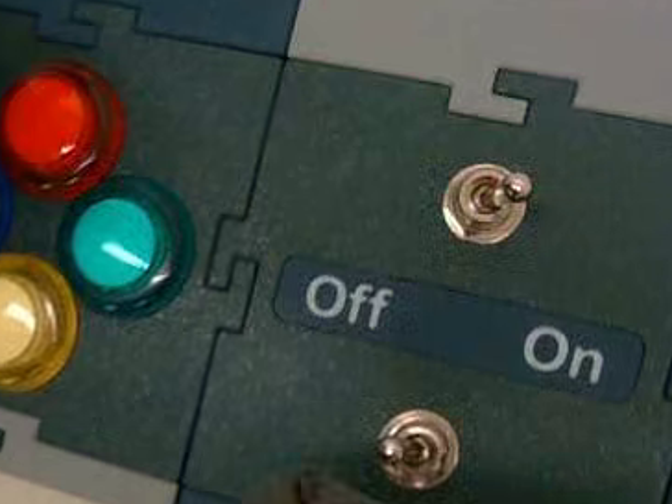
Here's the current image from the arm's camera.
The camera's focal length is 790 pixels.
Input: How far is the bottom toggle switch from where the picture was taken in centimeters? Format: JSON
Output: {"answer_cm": 16.9}
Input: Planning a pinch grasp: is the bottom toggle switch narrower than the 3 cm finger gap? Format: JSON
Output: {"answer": true}
